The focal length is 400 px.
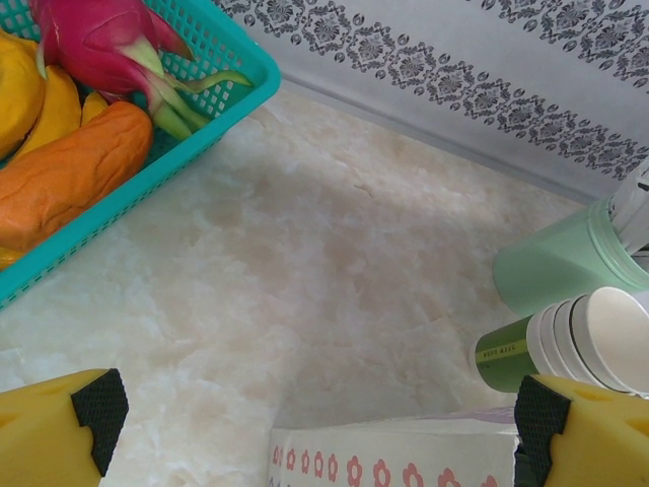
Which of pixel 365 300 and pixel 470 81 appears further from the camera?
pixel 470 81

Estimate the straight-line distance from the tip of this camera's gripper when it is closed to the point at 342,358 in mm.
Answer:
313

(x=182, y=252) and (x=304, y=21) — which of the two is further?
(x=304, y=21)

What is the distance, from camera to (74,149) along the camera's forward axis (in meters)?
0.287

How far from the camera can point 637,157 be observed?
0.611m

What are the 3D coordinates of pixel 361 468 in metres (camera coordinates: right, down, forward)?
(0.022, 0.109, 0.195)

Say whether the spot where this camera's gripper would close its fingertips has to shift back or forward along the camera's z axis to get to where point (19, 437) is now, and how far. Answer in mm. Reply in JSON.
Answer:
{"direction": "back", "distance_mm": 30}

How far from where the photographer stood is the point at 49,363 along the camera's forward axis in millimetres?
307

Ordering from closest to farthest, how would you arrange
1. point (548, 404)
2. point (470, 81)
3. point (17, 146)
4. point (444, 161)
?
1. point (548, 404)
2. point (17, 146)
3. point (470, 81)
4. point (444, 161)

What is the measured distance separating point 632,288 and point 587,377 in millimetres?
136

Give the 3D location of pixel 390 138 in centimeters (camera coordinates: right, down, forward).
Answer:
(10.1, -14.9, 54.8)

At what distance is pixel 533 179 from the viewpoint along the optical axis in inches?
25.31

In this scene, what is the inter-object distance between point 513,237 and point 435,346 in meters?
0.224

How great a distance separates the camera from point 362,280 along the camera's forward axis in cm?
44.1

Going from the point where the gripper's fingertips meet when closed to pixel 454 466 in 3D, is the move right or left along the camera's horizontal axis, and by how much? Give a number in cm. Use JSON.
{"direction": "right", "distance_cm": 4.6}

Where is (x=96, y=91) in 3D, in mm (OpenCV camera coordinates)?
(-211, -148, 378)

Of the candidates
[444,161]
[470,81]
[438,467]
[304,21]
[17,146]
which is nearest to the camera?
[438,467]

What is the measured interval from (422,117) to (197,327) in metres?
0.434

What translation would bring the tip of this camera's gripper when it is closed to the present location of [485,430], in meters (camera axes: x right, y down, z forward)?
(0.054, 0.025, 0.035)

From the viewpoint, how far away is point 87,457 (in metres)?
0.082

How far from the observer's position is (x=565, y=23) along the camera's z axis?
1.463 ft

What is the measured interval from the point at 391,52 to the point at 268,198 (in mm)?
249

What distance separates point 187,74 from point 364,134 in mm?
234

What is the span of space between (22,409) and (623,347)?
1.418ft

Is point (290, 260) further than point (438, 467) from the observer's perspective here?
Yes

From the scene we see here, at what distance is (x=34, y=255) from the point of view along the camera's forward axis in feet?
0.781

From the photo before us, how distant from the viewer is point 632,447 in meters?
0.062
